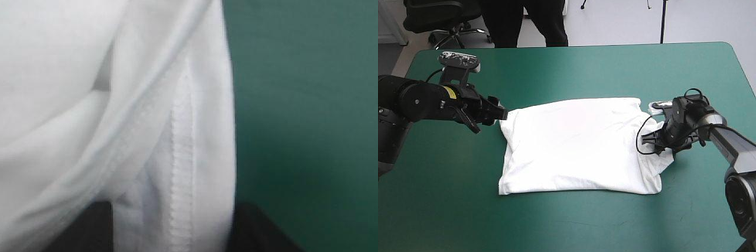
Is the stitched hem @ (x=179, y=186) within a radius of 3.2 cm around the gripper fingertips? Write 1 for yes and 0 for no. 1
